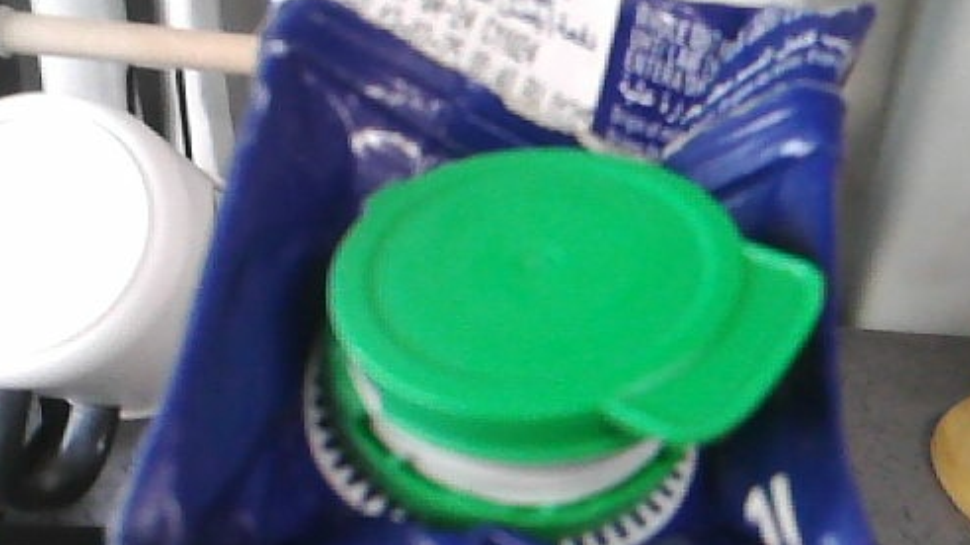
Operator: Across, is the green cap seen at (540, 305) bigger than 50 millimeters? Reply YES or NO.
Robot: NO
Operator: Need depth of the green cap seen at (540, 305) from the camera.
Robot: Looks like 66 millimeters.
